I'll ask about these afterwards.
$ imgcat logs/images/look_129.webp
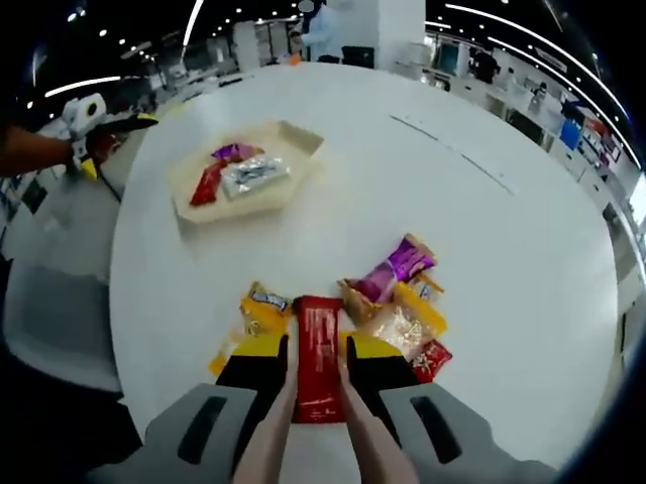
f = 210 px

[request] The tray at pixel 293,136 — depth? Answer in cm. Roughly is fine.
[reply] 29 cm.
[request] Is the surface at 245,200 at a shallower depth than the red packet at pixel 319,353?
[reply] Nope.
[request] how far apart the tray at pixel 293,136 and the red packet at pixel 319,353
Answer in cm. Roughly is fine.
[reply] 29 cm.
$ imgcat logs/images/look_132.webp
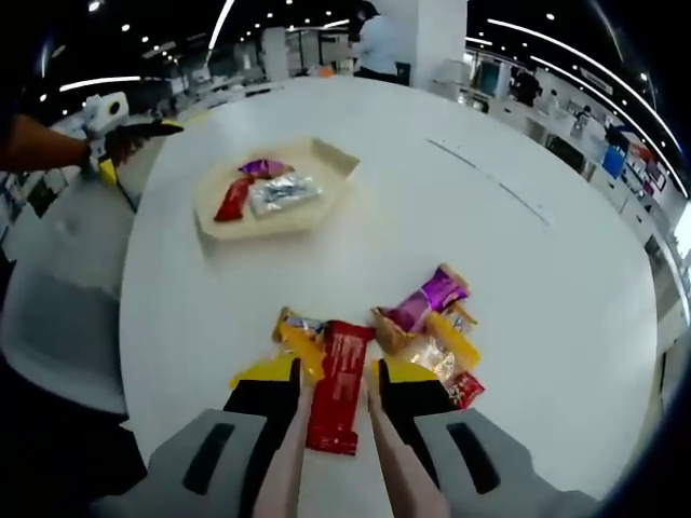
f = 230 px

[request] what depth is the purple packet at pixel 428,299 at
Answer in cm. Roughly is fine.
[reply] 16 cm.
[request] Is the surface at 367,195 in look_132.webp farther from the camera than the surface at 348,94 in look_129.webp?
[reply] Nope.
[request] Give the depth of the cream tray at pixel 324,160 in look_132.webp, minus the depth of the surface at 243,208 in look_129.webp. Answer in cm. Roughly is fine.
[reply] 9 cm.
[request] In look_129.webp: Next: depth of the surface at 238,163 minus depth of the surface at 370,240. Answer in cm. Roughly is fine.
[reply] 6 cm.
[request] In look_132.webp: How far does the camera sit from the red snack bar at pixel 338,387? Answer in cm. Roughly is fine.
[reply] 13 cm.
